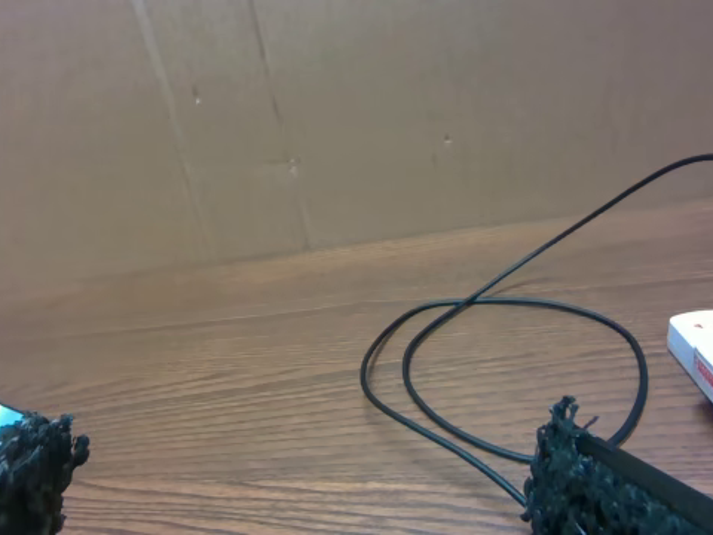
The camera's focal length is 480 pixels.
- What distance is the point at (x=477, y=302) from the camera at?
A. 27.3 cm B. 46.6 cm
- B
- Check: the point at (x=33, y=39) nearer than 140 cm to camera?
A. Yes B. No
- A
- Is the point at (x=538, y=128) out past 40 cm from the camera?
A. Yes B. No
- A
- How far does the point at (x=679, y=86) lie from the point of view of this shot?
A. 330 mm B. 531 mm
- B
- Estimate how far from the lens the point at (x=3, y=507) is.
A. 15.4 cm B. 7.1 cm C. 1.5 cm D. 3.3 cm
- B
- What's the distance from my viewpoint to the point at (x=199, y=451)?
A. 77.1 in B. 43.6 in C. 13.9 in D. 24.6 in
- C
